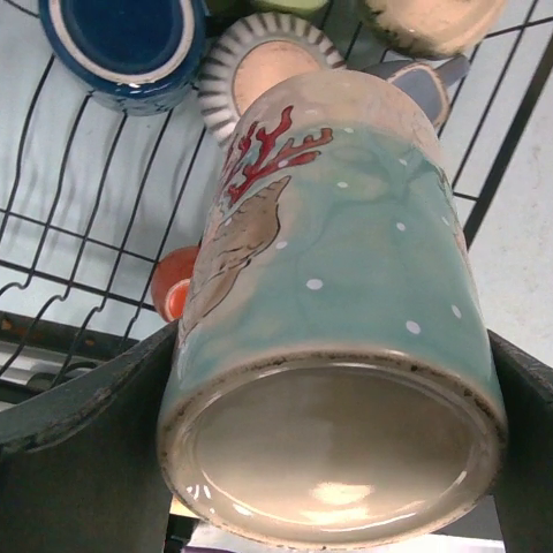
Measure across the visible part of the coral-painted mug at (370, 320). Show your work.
Real size ≈ 6.7 cm
Edges: (193, 279), (489, 348)
Size in the image = sqrt((489 - 193)^2 + (348 - 279)^2) = 304 px
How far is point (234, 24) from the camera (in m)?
0.298
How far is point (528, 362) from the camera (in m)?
0.110
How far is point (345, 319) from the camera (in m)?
0.088
